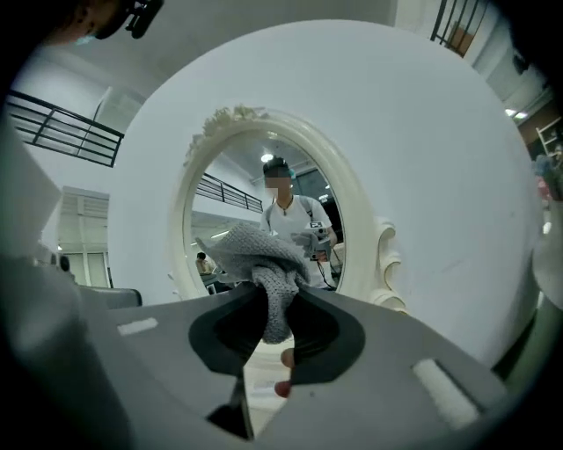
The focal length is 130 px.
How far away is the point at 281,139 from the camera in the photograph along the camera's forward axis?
1.012ft

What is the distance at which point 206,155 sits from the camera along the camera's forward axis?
363mm

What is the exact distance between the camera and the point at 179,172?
371 millimetres

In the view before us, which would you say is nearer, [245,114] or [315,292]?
[315,292]

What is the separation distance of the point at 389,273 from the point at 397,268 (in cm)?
1.8

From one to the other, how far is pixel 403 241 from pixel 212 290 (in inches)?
44.05

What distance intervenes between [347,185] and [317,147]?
0.10m

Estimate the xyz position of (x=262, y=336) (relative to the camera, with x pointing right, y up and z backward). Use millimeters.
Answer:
(-15, -95, -89)

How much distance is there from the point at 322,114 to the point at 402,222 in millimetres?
283

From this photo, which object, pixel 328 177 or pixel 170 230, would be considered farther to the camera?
pixel 170 230

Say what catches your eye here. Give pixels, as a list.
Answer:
- cloth (263, 256)

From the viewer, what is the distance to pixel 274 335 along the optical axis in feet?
0.28

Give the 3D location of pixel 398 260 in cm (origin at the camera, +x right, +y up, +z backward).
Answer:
(21.3, -7.1, -19.2)

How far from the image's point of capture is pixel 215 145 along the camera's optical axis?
1.161 ft

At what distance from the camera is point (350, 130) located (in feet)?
0.76

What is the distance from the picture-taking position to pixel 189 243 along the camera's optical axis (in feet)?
1.28

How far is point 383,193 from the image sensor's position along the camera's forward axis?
0.681 ft
